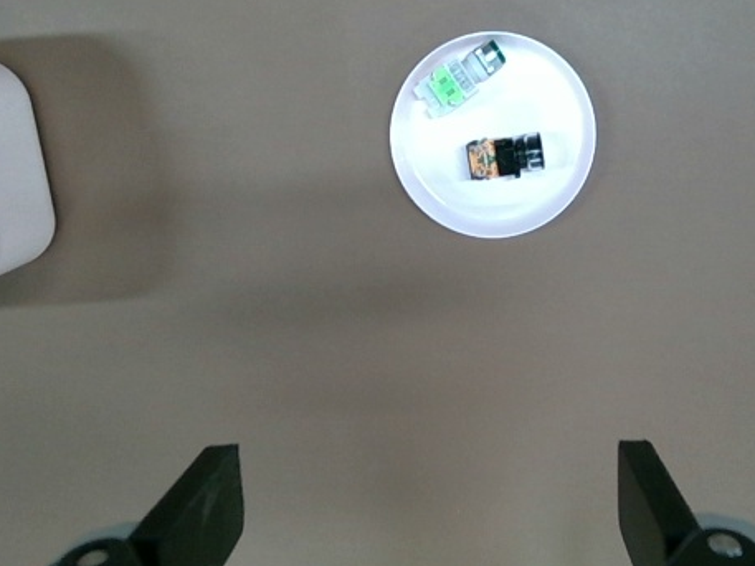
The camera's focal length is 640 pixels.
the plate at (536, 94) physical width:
18.5 cm
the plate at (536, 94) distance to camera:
57.9 cm
